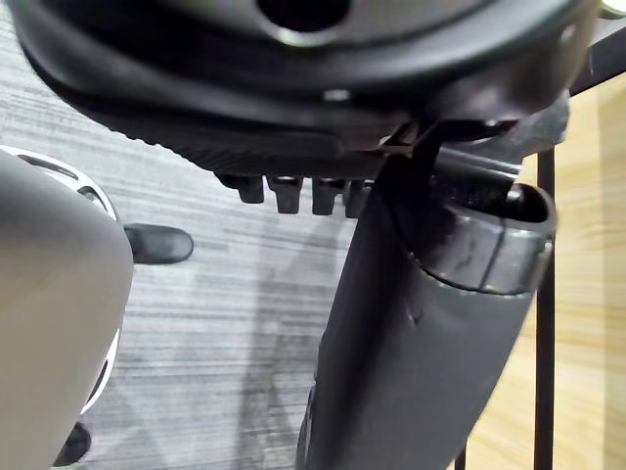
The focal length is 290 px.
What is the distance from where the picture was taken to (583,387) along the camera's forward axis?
25.2cm

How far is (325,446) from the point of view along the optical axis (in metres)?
0.077

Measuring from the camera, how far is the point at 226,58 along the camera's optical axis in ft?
0.135

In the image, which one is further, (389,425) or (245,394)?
(245,394)

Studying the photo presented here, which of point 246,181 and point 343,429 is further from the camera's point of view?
point 246,181

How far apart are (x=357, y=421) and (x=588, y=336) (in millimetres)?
295

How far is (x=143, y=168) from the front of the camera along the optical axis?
0.570 m

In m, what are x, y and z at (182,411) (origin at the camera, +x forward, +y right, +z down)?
(0.574, -0.277, 0.314)

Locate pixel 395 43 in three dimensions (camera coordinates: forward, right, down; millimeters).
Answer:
(39, 10, -28)

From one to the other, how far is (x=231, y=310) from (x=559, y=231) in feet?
1.838

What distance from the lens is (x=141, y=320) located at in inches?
21.99

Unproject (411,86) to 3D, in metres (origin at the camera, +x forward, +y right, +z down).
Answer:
(0.043, 0.013, -0.024)

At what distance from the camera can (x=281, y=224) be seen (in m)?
0.664

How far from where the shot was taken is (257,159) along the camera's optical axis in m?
0.076

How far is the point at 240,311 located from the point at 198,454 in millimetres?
286

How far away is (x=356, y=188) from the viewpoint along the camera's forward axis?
114mm

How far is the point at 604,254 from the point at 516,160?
288 mm

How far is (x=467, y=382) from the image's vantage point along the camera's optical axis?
5.8 centimetres

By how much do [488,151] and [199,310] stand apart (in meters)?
0.627

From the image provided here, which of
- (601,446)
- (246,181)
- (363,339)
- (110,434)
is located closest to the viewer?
(363,339)

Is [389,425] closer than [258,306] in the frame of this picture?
Yes

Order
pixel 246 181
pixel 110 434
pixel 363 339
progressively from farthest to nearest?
1. pixel 110 434
2. pixel 246 181
3. pixel 363 339

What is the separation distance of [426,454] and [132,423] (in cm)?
67.0
